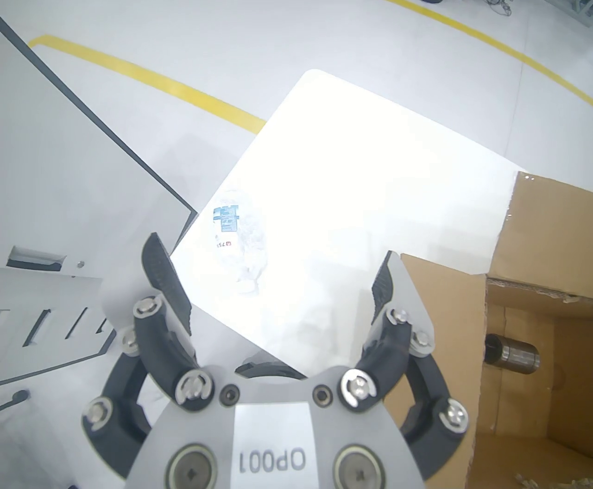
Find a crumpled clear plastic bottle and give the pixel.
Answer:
(236, 241)

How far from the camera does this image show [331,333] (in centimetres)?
38.3

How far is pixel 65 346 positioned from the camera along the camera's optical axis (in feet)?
2.304

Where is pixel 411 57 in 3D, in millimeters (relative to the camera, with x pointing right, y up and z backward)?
(838, 1187, -1342)

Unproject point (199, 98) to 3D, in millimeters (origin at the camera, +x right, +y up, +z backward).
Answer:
(-471, 820, -1245)

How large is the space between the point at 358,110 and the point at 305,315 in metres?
0.447

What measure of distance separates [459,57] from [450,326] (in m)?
1.999

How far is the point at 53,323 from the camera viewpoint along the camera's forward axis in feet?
2.024

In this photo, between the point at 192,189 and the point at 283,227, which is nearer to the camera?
the point at 283,227

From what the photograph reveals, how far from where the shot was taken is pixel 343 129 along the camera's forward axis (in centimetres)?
47.2

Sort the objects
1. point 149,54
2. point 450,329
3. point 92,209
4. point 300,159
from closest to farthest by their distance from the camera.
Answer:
point 450,329 → point 300,159 → point 92,209 → point 149,54

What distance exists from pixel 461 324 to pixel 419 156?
14.41 inches

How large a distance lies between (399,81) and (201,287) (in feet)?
5.361

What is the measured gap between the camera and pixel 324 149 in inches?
18.23

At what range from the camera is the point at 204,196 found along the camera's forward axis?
111.0 cm

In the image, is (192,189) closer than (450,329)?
No

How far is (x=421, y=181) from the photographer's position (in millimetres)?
445

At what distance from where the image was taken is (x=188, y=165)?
1150mm
